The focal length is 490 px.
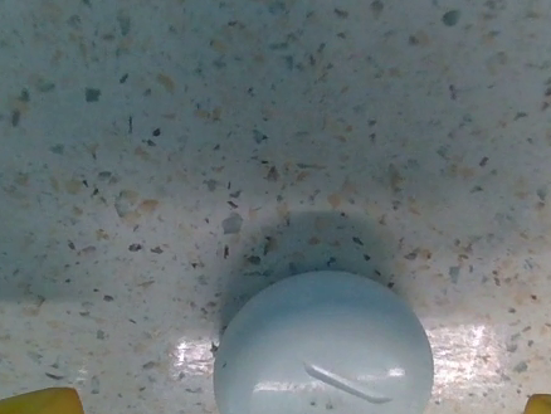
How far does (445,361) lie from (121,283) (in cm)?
8.3

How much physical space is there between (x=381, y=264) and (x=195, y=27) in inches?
2.59

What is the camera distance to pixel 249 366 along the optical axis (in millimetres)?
98

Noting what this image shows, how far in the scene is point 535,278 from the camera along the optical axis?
11.8 centimetres

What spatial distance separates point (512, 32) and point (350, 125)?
0.04m

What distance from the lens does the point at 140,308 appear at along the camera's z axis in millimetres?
115

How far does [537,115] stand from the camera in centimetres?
10.7

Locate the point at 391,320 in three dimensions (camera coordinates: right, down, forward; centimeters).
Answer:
(2.4, 2.3, 9.9)

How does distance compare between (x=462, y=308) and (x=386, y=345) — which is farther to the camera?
(x=462, y=308)

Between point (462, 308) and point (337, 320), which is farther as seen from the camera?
point (462, 308)

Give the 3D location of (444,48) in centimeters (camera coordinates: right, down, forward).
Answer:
(3.5, -3.3, 10.2)

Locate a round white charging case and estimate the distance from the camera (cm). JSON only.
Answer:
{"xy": [323, 371], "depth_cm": 9.8}

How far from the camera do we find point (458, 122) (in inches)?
4.19

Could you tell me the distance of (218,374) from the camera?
0.10 meters

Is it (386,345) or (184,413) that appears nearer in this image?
(386,345)

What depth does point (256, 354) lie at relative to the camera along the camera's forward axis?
0.321 feet

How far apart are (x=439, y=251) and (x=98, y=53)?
86 millimetres

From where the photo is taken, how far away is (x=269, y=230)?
111mm
